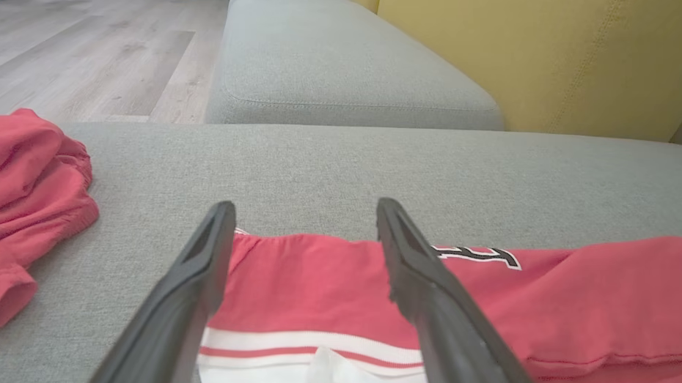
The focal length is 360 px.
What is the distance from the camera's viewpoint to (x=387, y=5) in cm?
141.4

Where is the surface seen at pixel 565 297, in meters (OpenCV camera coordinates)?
(0.138, 0.066, 0.234)

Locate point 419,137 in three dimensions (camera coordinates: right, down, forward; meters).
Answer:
(0.095, -0.067, 0.452)

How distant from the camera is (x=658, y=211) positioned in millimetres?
369

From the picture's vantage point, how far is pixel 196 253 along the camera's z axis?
8.6 centimetres

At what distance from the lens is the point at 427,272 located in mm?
80

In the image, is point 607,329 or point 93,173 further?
point 93,173

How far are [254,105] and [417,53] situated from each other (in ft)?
1.546

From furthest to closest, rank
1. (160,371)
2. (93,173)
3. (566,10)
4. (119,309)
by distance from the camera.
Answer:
(566,10), (93,173), (119,309), (160,371)

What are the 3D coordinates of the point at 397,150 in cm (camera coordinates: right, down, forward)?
(6.2, -4.6, 40.6)

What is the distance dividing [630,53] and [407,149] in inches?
18.64

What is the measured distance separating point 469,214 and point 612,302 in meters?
0.111

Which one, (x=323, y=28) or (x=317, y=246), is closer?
(x=317, y=246)

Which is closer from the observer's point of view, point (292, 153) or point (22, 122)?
point (22, 122)

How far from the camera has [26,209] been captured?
8.38 inches

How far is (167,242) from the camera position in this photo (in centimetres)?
24.3

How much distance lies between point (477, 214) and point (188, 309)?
0.944ft

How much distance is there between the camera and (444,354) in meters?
0.068

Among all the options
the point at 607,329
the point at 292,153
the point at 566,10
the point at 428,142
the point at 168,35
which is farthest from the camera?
the point at 168,35

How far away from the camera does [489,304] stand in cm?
23.4

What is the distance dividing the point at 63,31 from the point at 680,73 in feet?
8.445

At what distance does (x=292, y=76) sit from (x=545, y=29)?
0.469 m

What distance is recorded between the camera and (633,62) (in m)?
0.613
